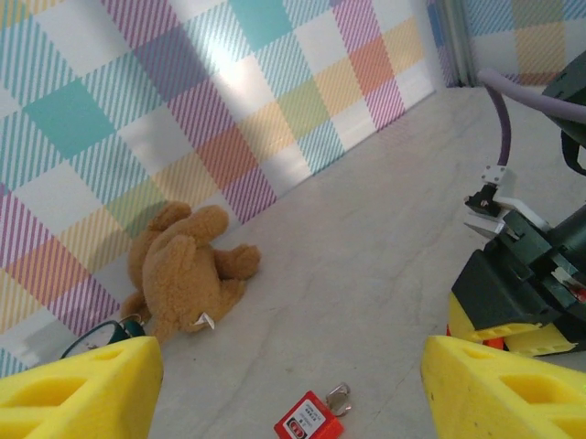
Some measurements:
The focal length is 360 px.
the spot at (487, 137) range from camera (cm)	56
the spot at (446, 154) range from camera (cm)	57
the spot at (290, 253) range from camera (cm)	54
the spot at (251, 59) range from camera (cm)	62
